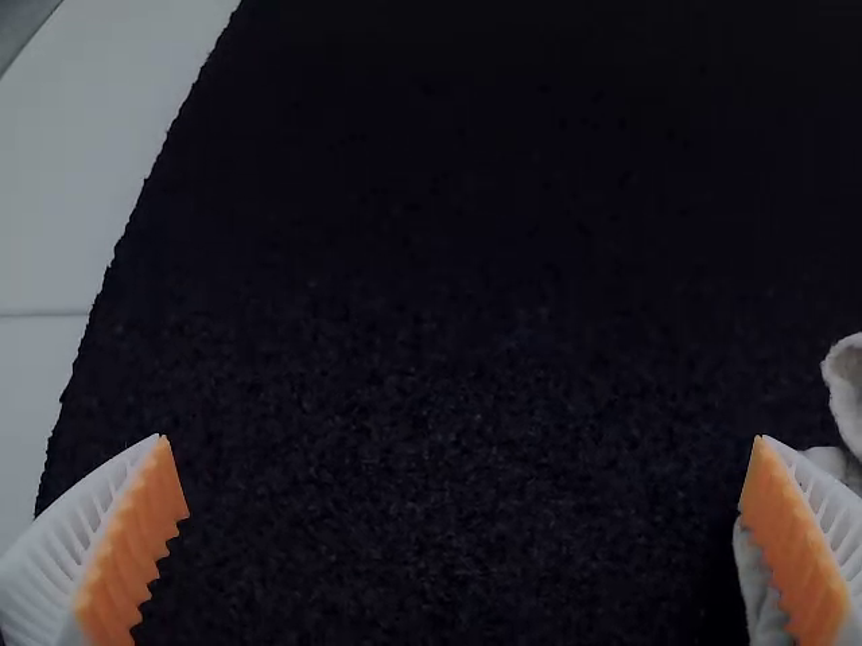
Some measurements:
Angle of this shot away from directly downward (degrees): 36
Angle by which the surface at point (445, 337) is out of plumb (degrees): 90
